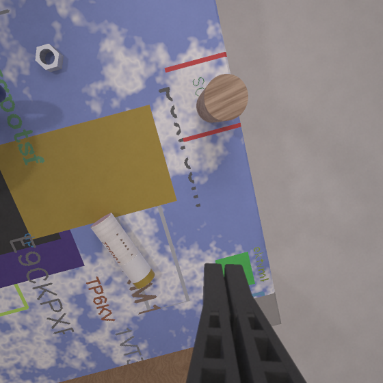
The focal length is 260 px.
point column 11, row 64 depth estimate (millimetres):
200
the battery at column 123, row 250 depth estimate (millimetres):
221
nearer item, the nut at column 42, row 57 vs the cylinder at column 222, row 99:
cylinder
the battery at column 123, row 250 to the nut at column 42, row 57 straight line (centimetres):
16.4
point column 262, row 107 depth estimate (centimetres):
112.1
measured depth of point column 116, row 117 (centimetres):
21.4
